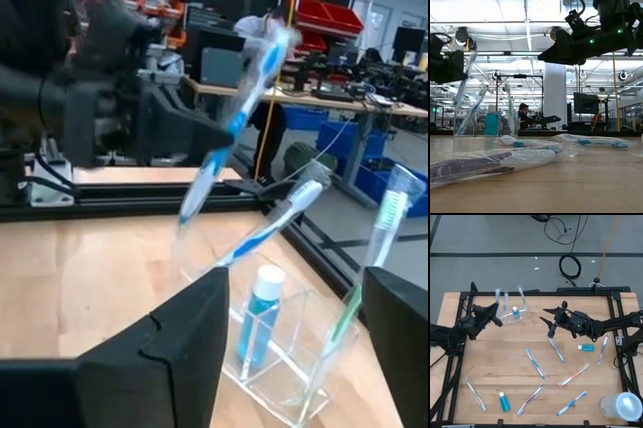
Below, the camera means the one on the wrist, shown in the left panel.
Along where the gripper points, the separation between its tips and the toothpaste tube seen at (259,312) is 173 mm.
